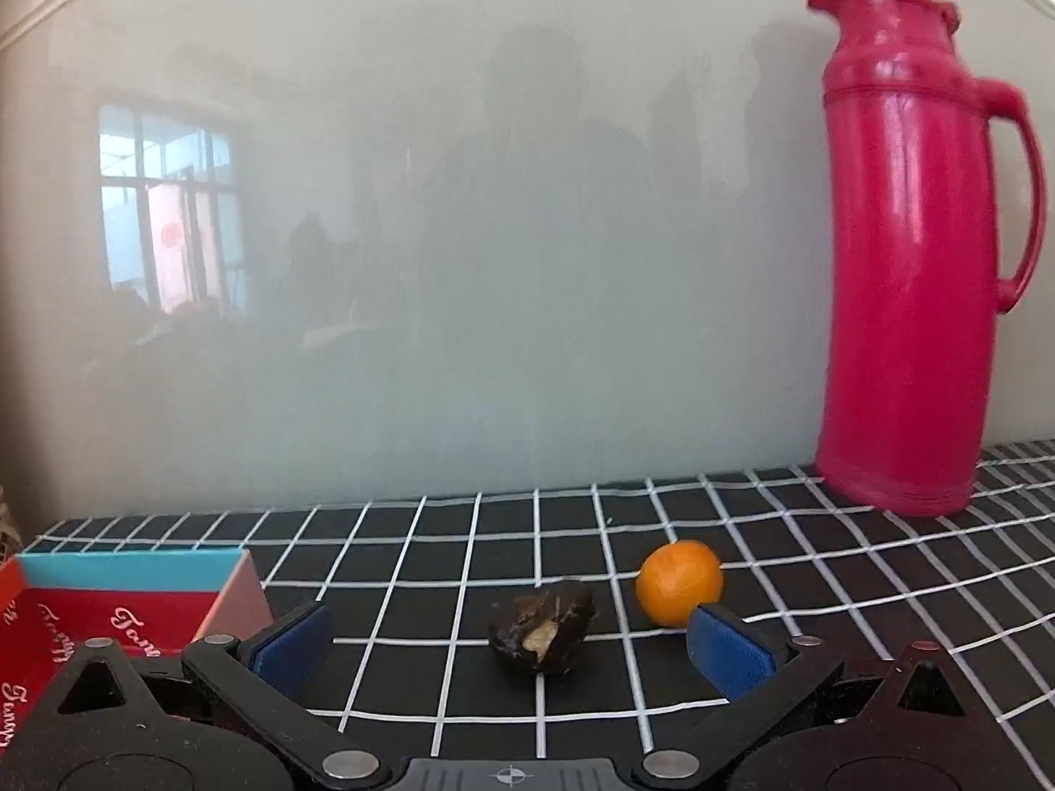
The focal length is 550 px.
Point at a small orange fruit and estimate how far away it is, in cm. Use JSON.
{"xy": [680, 576], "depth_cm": 21.8}
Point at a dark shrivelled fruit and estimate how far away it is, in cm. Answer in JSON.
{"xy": [538, 632], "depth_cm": 20.4}
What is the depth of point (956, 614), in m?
0.20
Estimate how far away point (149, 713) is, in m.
0.06
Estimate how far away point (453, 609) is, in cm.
26.3
